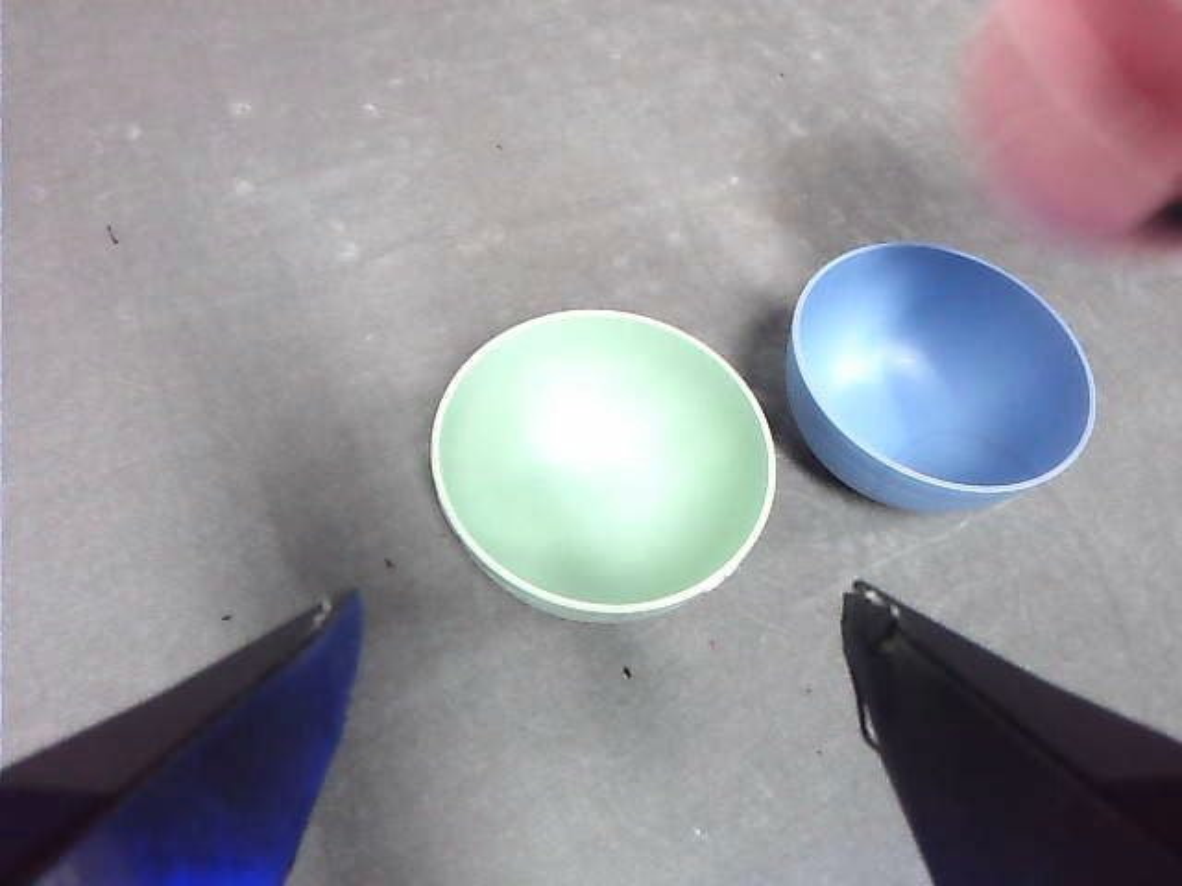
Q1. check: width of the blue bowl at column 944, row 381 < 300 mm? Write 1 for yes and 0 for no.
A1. 1

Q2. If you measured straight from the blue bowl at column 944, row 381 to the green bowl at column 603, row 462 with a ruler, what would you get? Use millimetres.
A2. 199 mm

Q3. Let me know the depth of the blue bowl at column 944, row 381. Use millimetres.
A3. 470 mm

